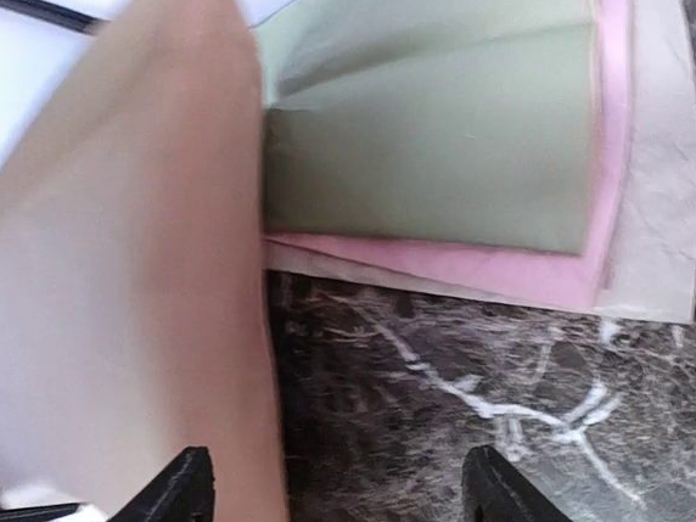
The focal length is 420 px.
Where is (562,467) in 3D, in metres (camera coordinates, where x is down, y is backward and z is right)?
(0.088, -0.147, 0.092)

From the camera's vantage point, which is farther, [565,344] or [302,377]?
[302,377]

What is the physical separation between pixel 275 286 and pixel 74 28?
67.6cm

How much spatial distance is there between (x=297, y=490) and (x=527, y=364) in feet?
0.628

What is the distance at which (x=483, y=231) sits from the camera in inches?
7.37

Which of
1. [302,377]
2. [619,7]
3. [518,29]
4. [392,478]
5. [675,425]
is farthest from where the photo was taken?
[302,377]

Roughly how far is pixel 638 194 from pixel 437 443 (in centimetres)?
15.2

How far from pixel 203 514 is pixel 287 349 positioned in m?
0.218

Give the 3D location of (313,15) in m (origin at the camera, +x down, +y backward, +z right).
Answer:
(-0.248, -0.370, -0.034)

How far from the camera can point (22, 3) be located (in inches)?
19.07

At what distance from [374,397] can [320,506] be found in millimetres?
93

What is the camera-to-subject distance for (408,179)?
9.24 inches

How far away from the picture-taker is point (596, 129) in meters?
0.152

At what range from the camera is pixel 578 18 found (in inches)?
6.47

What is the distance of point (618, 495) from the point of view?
12.7 cm

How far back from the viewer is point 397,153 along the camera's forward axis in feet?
0.809

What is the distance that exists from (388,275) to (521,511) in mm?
177

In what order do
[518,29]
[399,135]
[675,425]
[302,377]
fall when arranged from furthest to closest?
[302,377], [399,135], [518,29], [675,425]

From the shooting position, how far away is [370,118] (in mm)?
272

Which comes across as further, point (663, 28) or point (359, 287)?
point (359, 287)

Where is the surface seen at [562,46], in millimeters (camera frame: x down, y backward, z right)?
(-104, -167, 106)

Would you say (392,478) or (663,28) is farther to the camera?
(392,478)

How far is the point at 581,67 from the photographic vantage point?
0.161 metres
